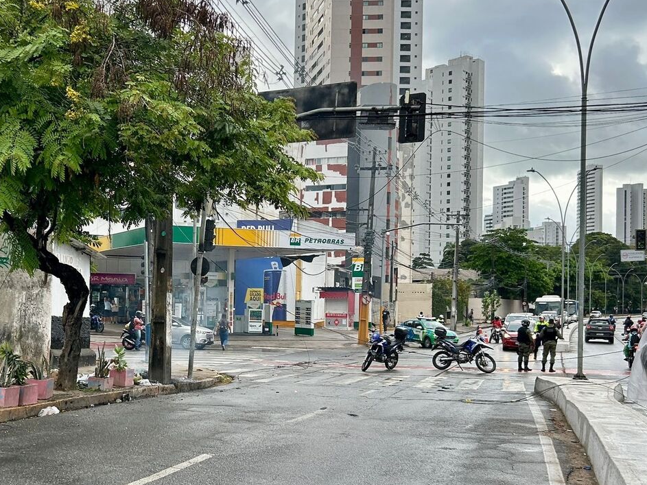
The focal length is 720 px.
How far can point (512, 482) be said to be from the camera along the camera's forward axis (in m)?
7.09

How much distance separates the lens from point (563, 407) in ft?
43.4

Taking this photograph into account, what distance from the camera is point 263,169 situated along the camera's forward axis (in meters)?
11.4

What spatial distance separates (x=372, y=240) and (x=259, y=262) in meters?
8.80

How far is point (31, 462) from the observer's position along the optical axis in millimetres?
7055

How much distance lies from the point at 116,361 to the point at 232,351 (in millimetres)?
18040

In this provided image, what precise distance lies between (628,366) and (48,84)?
80.4 ft

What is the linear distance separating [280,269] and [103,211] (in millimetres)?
35030

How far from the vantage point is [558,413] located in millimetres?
13519

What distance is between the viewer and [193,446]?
8.16 metres

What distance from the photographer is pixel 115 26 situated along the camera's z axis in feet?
33.5

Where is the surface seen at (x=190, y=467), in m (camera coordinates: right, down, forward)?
(-1.29, 2.19, 7.02)

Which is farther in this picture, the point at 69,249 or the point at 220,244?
the point at 220,244

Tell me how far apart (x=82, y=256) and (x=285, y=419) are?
39.0ft

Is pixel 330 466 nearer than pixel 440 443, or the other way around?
pixel 330 466

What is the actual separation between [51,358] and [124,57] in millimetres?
9701

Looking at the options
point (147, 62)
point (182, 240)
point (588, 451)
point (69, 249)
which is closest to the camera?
point (588, 451)

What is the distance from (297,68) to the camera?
110ft

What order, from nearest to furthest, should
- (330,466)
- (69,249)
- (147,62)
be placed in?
(330,466)
(147,62)
(69,249)

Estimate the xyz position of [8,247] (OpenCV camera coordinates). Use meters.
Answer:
(-6.52, 0.10, 14.95)

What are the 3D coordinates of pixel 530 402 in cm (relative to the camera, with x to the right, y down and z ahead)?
(447, 345, 1564)

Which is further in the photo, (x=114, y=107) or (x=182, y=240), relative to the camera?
(x=182, y=240)

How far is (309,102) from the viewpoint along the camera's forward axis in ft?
63.4
